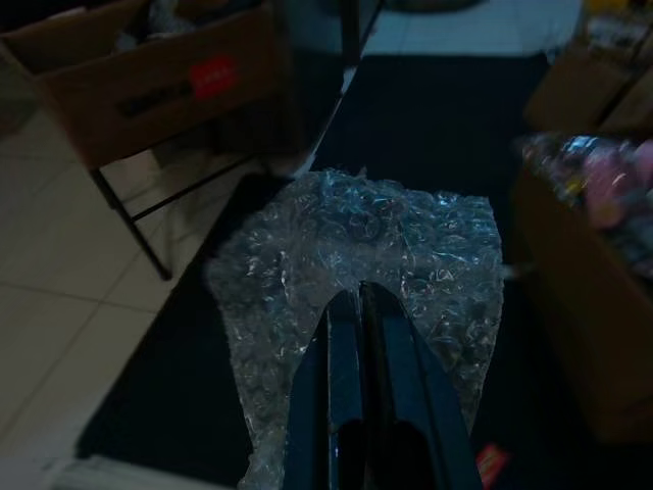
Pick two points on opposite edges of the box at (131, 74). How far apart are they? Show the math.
Actual size: about 46.2 cm
Opposite edges: (47, 101), (273, 31)
Size in the image = sqrt((273 - 47)^2 + (101 - 31)^2) = 237 px
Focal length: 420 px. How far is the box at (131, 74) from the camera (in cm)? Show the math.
Depth = focal length * actual size / size in the image = 420 * 46.2 / 237 = 81.9 cm
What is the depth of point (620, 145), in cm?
71.1
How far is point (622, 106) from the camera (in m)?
1.043
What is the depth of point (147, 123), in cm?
83.9
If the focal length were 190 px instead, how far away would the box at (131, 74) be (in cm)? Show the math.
Depth = focal length * actual size / size in the image = 190 * 46.2 / 237 = 37.0 cm
